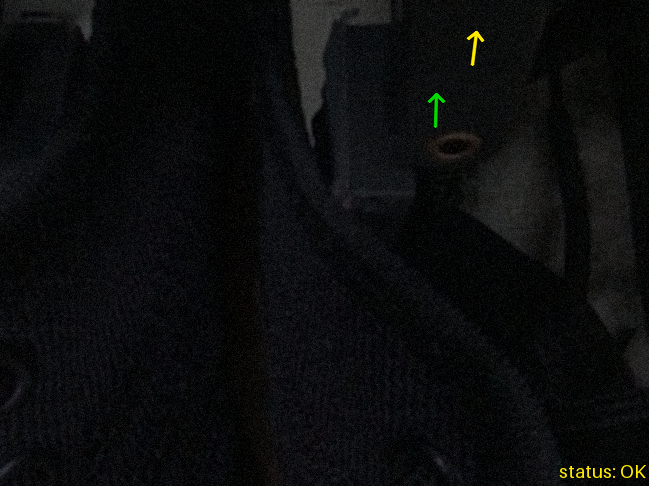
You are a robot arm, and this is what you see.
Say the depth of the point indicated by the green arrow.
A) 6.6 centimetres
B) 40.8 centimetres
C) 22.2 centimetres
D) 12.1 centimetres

A)

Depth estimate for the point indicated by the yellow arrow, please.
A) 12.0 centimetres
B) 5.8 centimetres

B)

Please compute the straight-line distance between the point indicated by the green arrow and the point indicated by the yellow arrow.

0.9 centimetres

